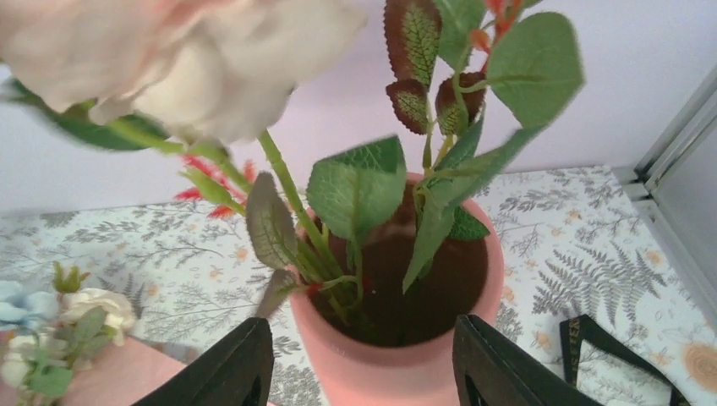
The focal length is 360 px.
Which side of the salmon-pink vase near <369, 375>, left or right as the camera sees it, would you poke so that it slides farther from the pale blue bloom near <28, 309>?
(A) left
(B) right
(A)
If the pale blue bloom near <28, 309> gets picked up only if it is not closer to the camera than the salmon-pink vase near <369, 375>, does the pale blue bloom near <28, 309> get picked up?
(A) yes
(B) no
(A)
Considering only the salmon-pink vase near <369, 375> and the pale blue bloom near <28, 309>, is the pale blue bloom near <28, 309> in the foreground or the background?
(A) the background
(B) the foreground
(A)
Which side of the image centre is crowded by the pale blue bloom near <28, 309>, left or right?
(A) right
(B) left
(B)
